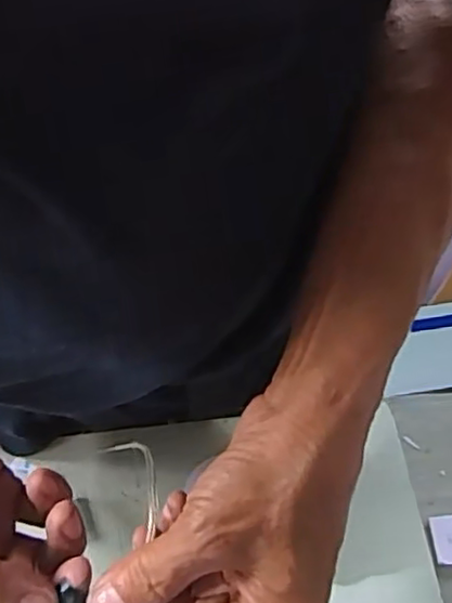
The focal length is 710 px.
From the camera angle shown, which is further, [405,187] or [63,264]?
[405,187]

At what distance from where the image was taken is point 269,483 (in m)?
0.260

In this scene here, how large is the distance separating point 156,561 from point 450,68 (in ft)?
0.796

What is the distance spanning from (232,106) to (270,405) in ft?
0.390

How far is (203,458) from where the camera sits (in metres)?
0.445

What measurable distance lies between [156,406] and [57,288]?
130 mm

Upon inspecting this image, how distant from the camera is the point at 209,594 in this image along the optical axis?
1.020 ft

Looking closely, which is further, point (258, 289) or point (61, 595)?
point (258, 289)

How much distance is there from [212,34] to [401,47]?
114 millimetres

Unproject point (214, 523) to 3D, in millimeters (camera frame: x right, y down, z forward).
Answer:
(-5, 82, 260)

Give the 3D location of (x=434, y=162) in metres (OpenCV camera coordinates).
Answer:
(0.088, -0.059, 0.309)

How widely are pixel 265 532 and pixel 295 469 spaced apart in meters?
0.026

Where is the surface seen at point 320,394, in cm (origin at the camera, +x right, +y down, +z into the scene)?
(3.6, 3.6, 27.1)

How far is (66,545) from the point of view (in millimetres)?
301

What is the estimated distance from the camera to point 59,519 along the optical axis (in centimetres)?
29.7

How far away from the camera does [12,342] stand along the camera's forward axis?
0.972 ft

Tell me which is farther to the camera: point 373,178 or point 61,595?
point 373,178

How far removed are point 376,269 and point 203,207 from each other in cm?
7.7

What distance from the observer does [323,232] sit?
31.3 centimetres

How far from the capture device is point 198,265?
293 mm

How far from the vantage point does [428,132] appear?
0.315 m
